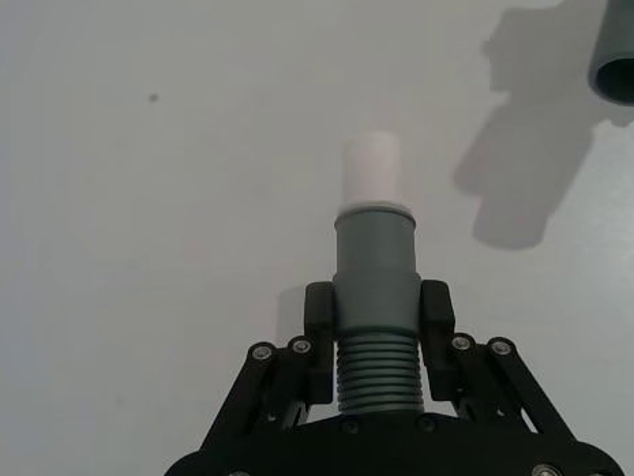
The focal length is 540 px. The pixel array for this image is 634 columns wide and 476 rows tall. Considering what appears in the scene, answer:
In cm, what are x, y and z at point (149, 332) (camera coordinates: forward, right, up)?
(25.1, -7.6, -4.3)

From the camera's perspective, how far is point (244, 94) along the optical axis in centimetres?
29.0

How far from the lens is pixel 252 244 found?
0.256 metres

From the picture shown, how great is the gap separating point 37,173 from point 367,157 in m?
0.208

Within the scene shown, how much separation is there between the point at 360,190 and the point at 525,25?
0.170 meters

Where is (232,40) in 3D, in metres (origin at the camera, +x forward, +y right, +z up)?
(0.306, -0.047, 0.112)

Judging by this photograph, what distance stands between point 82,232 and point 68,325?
1.86 inches

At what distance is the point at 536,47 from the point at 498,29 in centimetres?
2.2

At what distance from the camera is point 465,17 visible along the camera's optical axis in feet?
0.922

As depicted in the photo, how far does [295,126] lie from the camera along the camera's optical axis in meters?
0.276

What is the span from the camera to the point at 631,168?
0.234 meters

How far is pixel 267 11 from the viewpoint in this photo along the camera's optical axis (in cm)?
30.9

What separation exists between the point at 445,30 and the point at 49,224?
0.753 ft

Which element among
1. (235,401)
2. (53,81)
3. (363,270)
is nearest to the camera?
(235,401)

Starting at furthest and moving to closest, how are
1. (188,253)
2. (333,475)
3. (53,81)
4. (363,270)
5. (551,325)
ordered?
1. (53,81)
2. (188,253)
3. (551,325)
4. (363,270)
5. (333,475)

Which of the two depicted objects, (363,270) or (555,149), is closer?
(363,270)

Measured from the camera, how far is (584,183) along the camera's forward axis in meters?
0.236

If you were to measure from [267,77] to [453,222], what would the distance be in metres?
0.130

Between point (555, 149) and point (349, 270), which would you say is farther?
point (555, 149)

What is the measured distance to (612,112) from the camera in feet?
0.809

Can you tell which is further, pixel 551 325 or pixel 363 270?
pixel 551 325

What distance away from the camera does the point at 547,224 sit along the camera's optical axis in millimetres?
232

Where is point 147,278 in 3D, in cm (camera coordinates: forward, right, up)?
(26.2, -8.0, -1.9)
